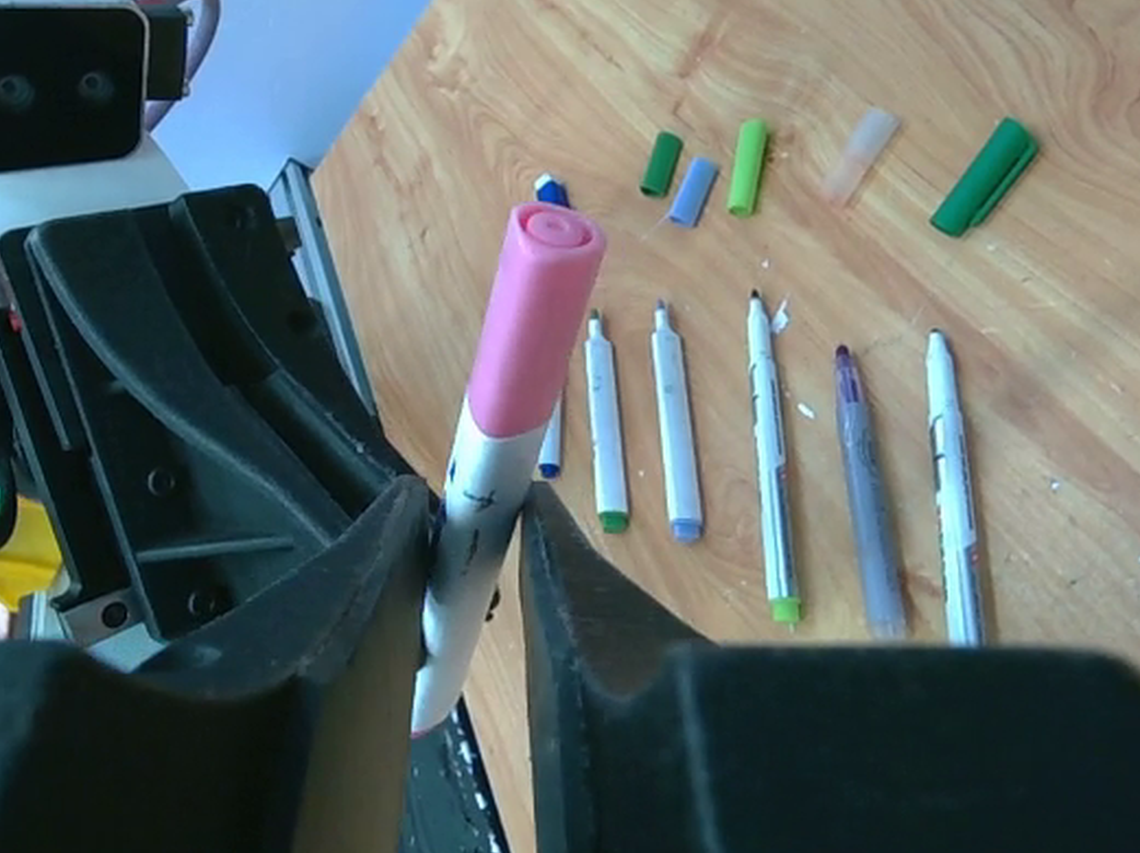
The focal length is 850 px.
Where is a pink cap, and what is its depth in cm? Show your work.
Pixel: (539, 316)
Opposite edges: (486, 310), (579, 336)
Span in pixels = sqrt((579 - 486)^2 + (336 - 310)^2) = 97 px
True span: about 1.2 cm
Depth = focal length * true span / span in pixels = 850 * 1.2 / 97 = 10.5 cm
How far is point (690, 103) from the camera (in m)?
0.421
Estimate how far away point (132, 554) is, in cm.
18.6
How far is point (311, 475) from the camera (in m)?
0.168
